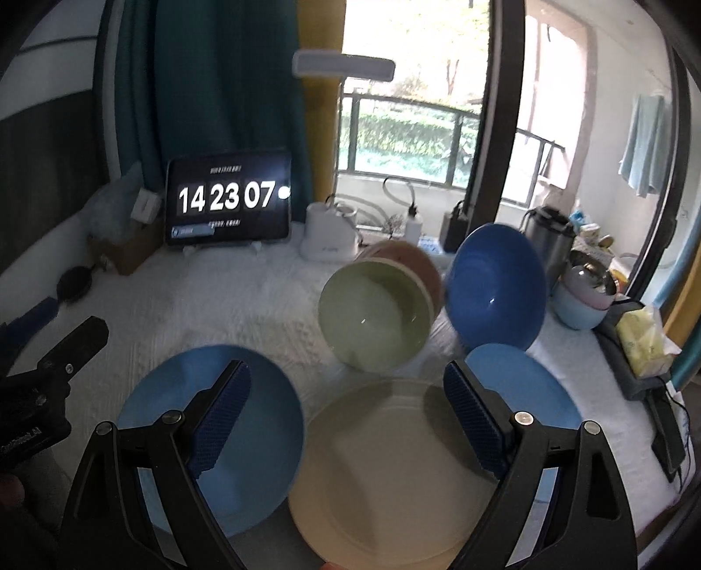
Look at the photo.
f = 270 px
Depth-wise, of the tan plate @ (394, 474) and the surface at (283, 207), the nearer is the tan plate @ (394, 474).
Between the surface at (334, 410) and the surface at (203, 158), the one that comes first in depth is the surface at (334, 410).
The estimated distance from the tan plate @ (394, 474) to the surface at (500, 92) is 67.1 cm.
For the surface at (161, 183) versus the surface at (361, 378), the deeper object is the surface at (161, 183).
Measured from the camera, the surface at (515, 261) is 31.1 cm away.
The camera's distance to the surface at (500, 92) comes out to 39.1 cm.
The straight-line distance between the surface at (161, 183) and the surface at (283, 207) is 34.9 cm.
